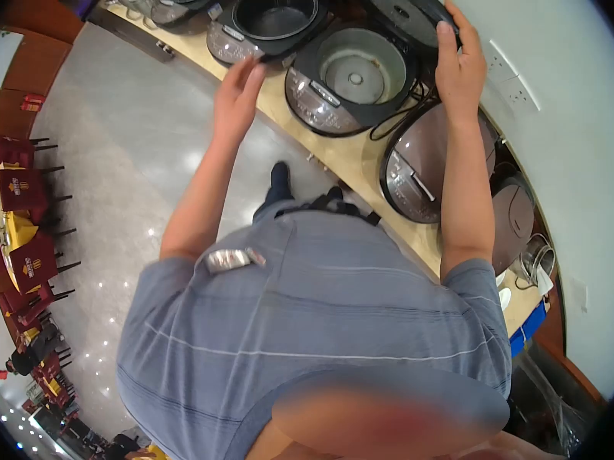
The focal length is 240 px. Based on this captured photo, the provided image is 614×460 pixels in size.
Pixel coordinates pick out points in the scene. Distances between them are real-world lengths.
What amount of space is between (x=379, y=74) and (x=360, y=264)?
1.648ft

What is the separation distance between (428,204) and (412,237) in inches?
8.34

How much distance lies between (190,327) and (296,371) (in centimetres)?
10.5

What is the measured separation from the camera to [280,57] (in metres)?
0.417

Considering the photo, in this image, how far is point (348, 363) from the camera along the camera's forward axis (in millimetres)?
169

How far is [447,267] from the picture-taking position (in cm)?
34.1

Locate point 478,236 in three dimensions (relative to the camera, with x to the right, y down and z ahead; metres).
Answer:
(0.258, 0.013, 0.285)

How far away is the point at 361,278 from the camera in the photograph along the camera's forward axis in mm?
256

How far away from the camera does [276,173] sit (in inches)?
52.52

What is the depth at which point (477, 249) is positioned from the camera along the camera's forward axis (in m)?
0.292

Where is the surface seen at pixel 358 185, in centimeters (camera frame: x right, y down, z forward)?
(13.6, -11.7, 60.7)

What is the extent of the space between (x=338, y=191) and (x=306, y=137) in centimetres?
80.9

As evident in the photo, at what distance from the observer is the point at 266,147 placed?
134.2 cm

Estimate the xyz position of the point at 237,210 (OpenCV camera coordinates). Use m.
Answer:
(-0.413, -0.116, 1.367)

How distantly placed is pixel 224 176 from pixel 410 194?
351 mm

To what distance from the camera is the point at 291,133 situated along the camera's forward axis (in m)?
0.584

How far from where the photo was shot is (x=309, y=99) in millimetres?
401
